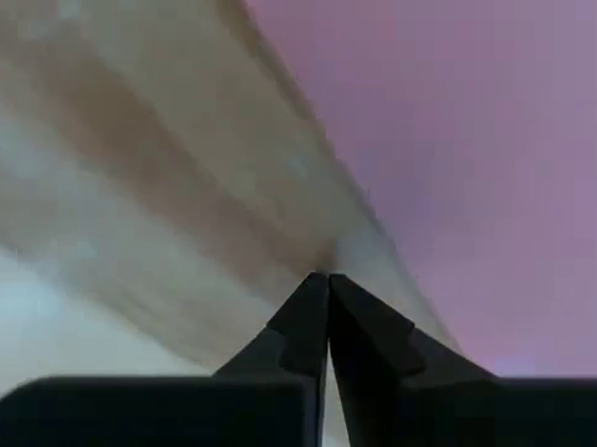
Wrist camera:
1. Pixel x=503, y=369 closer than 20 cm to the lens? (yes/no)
yes
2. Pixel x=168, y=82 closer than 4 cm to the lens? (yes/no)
no
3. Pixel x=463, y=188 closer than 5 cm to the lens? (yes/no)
no
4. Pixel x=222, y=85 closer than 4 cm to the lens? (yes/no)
no
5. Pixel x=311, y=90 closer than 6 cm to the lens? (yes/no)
no
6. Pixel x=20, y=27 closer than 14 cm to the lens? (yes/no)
yes
